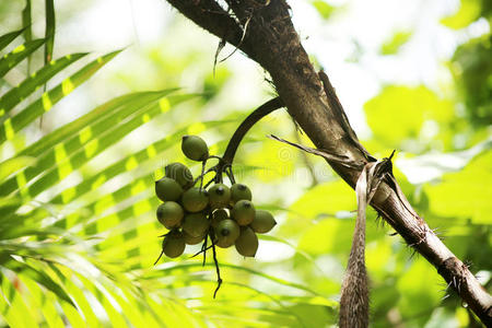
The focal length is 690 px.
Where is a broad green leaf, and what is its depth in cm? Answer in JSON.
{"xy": [89, 149], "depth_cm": 61.6}
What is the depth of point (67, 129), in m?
0.59
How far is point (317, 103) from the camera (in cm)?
39.8
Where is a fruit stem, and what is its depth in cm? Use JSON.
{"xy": [247, 127], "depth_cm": 43.4}
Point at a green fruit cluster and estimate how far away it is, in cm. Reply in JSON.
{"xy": [207, 209], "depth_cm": 44.6}
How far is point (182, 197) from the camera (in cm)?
44.4
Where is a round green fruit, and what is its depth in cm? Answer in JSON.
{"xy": [247, 242], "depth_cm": 44.7}
